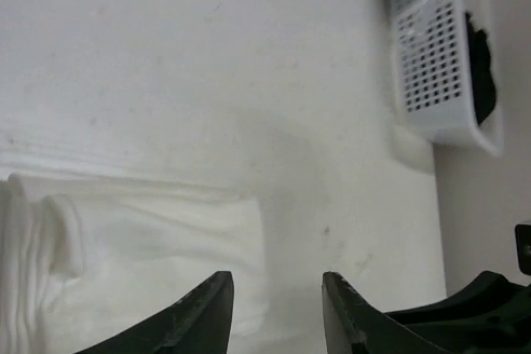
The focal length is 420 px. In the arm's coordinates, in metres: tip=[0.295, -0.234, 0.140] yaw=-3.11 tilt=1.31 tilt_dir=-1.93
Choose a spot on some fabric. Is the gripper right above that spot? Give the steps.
Fabric: at (104, 253)
Where the gripper would land: (92, 297)
Gap right in the image ≈ 0.003 m
Gap up in the image ≈ 0.024 m
Image right, in the arm's axes = (cos(yaw), sin(yaw)) = (cos(-3.11), sin(-3.11)) = (-1.000, -0.032)
Image up, in the arm's axes = (-sin(yaw), cos(yaw)) = (0.032, -1.000)
Move = gap right · image right + gap up · image up = 0.003 · (-1.000, -0.032) + 0.024 · (0.032, -1.000) = (-0.002, -0.024) m
Goal = tip + move = (0.295, -0.234) + (-0.002, -0.024) = (0.293, -0.258) m
Distance to move = √((-0.002)² + (-0.024)²) = 0.024 m
Lined up (within 0.02 m)? 0.024 ≥ 0.02, so no
